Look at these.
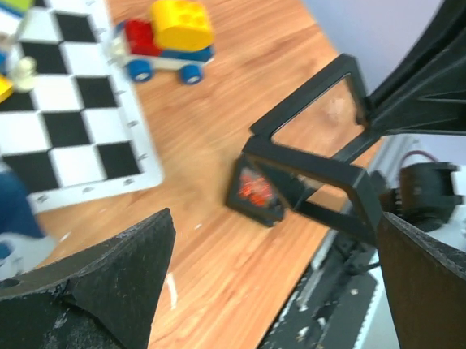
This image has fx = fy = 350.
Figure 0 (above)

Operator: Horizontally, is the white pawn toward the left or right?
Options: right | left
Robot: left
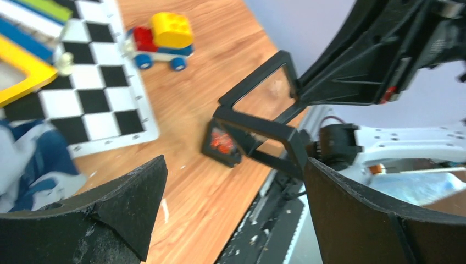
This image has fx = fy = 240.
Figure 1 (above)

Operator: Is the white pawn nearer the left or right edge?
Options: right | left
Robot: left
